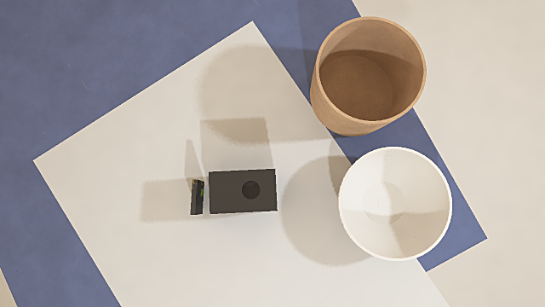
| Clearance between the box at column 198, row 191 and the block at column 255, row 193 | 16 millimeters |
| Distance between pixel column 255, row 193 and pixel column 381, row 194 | 175 millimeters |
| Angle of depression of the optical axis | 83° |
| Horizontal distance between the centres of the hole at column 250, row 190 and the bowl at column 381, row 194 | 176 millimeters |
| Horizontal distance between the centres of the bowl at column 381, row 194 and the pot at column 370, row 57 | 154 millimeters |
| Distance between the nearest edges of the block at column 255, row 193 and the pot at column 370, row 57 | 91 millimeters |
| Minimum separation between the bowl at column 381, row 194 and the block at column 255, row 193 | 75 millimeters |
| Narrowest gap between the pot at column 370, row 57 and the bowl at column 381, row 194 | 24 millimeters |
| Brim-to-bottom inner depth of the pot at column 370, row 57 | 109 millimeters |
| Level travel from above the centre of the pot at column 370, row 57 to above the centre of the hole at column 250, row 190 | 191 millimeters |
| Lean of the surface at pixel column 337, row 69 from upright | 90° |
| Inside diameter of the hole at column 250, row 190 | 22 millimeters |
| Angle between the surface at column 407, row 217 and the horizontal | 34° |
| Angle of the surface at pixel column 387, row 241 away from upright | 45° |
